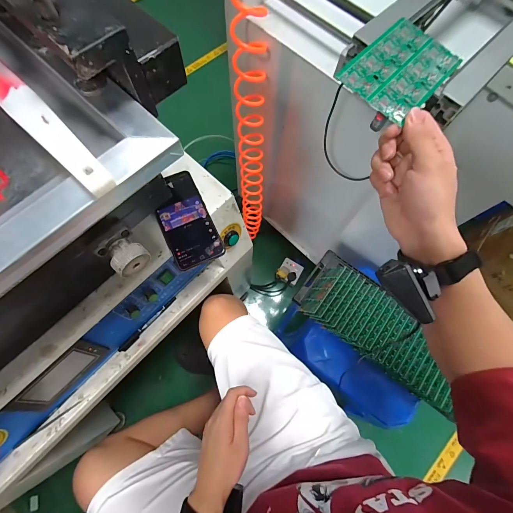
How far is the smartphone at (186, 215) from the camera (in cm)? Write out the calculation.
Edge pixels: (165, 177), (206, 262)
Real size parallel to the image plane ≈ 15.3 cm
Size in the image = sqrt((206 - 165)^2 + (262 - 177)^2) = 94 px
Focal length ≈ 270 px
Distance = focal length * real size / size in the image = 270 * 15.3 / 94 = 43.9 cm
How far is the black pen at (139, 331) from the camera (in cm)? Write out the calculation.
Edge pixels: (119, 351), (174, 297)
Real size parallel to the image plane ≈ 15.2 cm
Size in the image = sqrt((174 - 119)^2 + (351 - 297)^2) = 77 px
Distance = focal length * real size / size in the image = 270 * 15.2 / 77 = 53.3 cm
